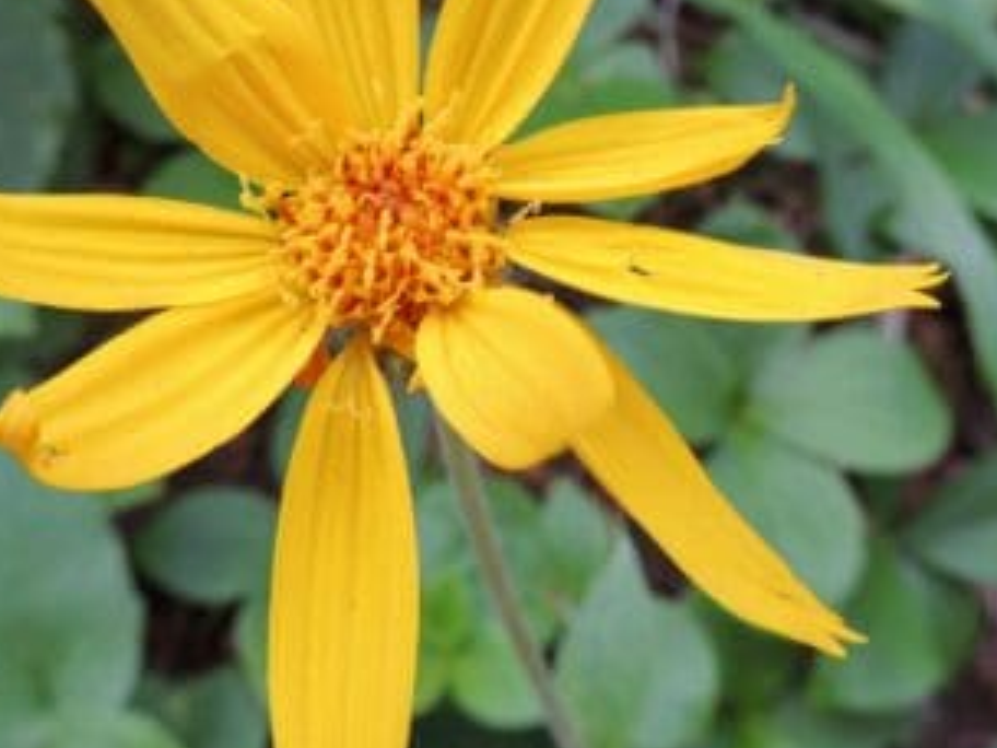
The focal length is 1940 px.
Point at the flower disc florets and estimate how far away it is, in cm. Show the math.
Pixel: (391, 231)
Edge pixels: (283, 264), (493, 198)
Span in pixels = sqrt((493 - 283)**2 + (264 - 198)**2) = 220 px
True span ~ 1.3 cm
Depth = focal length * true span / span in pixels = 1940 * 1.3 / 220 = 11.5 cm
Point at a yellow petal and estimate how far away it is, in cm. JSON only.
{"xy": [342, 634], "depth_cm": 11.1}
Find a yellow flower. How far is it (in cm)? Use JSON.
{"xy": [365, 234], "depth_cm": 11.5}
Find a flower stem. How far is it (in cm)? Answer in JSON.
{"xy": [523, 631], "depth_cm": 12.0}
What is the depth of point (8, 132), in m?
0.169
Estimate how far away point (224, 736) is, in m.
0.159
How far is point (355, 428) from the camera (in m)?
0.113
